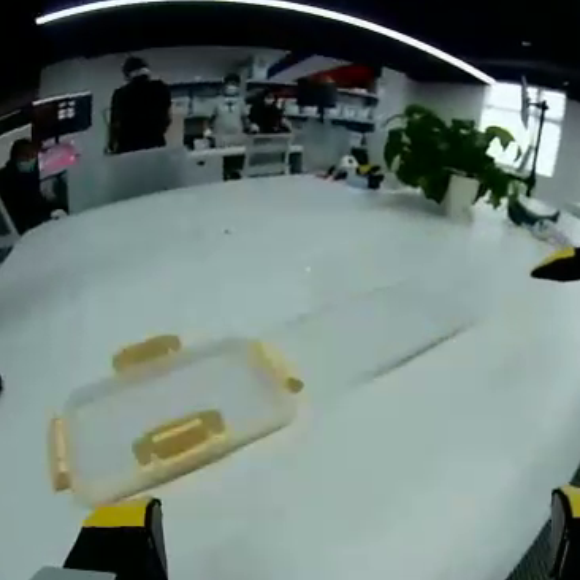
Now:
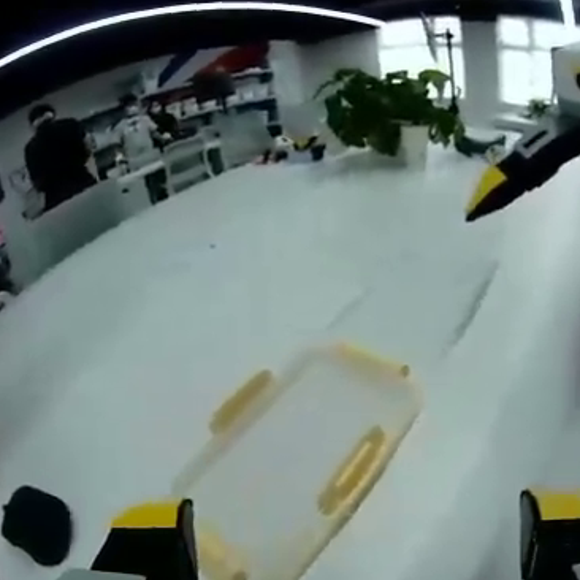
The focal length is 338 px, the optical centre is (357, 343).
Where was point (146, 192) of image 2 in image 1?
[221, 170]
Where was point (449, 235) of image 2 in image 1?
[447, 288]
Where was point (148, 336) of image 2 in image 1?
[130, 285]
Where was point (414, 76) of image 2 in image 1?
[481, 129]
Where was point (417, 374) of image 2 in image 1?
[306, 393]
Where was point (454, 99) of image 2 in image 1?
[533, 171]
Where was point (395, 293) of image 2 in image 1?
[345, 317]
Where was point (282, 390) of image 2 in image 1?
[190, 362]
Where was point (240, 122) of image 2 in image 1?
[331, 136]
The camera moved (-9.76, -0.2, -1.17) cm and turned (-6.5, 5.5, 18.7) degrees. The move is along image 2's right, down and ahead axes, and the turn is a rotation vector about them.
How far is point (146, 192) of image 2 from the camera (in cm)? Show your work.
In image 1: (221, 170)
Lens distortion: too large to triangulate
Depth by eye: about 219.3 cm
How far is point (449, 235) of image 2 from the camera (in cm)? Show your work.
In image 1: (447, 288)
Lens distortion: too large to triangulate
Depth by eye: about 44.9 cm
